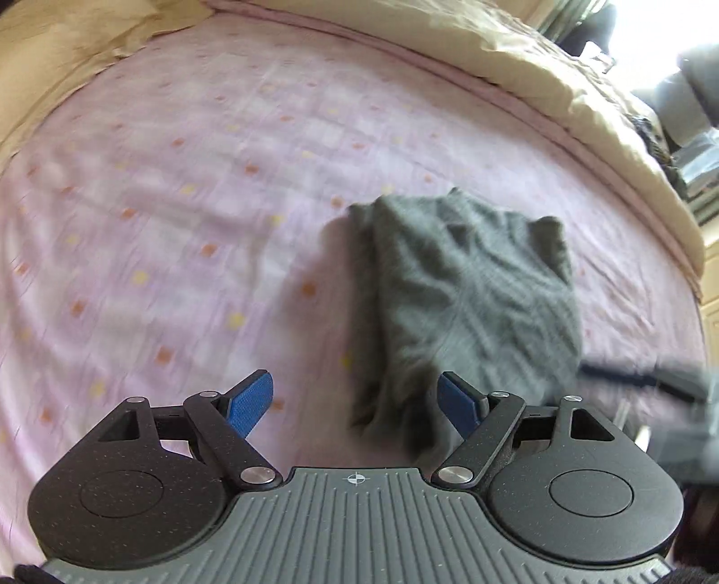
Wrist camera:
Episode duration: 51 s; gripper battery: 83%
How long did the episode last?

The episode lasted 51 seconds.

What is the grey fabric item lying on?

The pink bedsheet.

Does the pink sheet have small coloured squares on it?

Yes, it does.

How far does the point at (269, 426) sit from the spot at (539, 76) (centimetres)?

63.7 centimeters

Could you estimate how far the spot at (539, 76) is from the camera (centimetres)?

41.8 centimeters

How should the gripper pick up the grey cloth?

Pinch a raised fold of the cloth gently and lift it slowly so it doesn't drag the sheet along.

